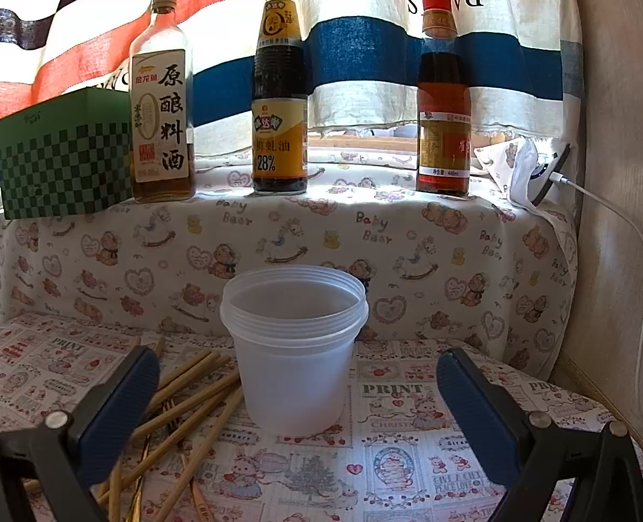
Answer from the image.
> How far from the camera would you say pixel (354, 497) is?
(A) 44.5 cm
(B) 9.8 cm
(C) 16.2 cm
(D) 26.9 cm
C
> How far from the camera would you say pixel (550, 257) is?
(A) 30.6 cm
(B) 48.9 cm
A
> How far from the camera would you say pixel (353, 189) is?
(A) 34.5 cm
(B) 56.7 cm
A
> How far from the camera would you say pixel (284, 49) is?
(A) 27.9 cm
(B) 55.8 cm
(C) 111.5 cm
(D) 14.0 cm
A
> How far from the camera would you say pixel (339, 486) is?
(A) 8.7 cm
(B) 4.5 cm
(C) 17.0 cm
C
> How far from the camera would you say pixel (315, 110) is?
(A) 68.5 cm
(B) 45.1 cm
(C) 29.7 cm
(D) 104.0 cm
C
